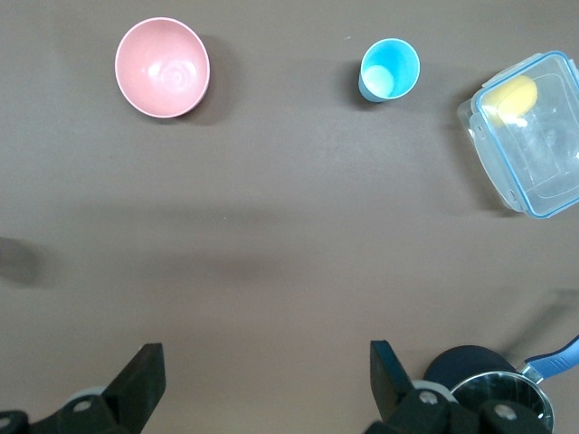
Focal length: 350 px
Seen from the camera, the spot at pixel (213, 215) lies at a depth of 56.5 centimeters.
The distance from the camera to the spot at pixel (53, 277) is 58.7 centimeters.
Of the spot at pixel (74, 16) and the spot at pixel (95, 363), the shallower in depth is the spot at pixel (74, 16).
